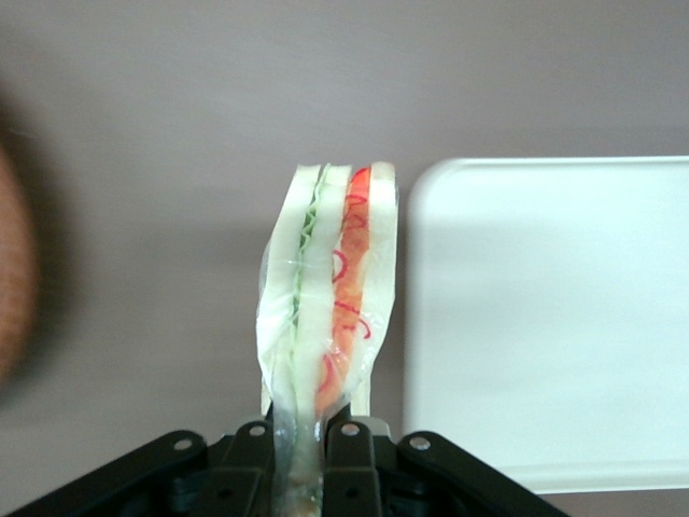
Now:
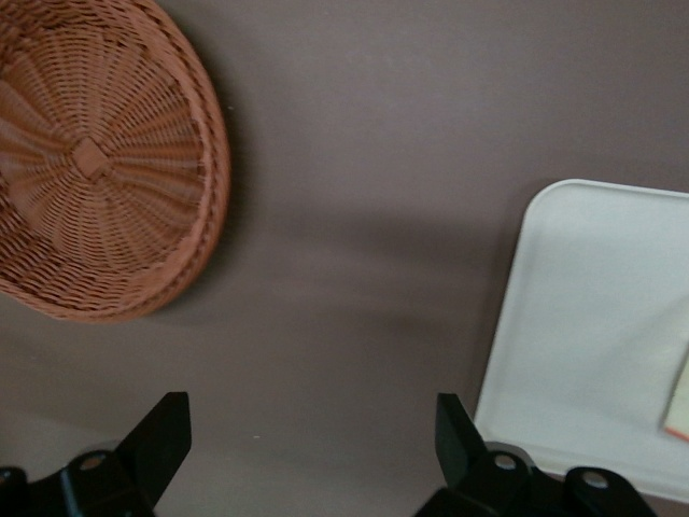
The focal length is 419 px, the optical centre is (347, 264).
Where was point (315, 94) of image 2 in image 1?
[138, 104]
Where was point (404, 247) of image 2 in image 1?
hidden
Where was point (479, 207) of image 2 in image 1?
hidden
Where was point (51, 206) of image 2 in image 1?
out of view
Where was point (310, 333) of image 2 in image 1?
[197, 402]
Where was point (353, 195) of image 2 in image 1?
[214, 223]
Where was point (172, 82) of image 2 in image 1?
out of view
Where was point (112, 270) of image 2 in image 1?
out of view
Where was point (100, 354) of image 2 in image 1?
out of view
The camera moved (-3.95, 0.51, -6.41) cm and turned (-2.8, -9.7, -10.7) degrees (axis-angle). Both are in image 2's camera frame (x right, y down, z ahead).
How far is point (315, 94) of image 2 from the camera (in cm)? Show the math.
Match in image 1: (138, 104)
Lens distortion: small
Without the rotation = (138, 104) rotated by (2.8, 9.7, 10.7) degrees = (250, 62)
Disparity in x = 250 - 315 = -65 px
Pixels from centre = 250 - 347 = -97 px
Depth = (focal length * move right - pixels from centre * move ahead) / disparity = (419 * (-3.95) - (-97) * (-6.41)) / (-65) = (-1655.05 - 621.77) / (-65) = -2276.82 / (-65) = 35.0 cm
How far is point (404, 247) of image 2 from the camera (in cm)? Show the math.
Match in image 1: hidden, so can't triangulate
Depth ~ 36.4 cm
